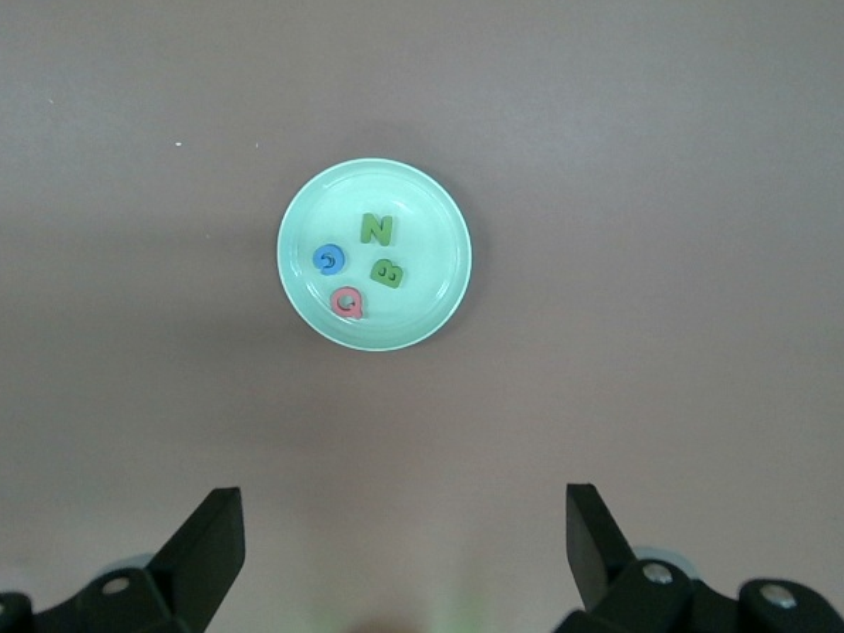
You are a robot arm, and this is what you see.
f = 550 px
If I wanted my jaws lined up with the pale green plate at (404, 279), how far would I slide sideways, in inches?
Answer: 1.0 inches left, more or less.
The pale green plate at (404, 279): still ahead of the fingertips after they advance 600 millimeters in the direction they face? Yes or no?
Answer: No
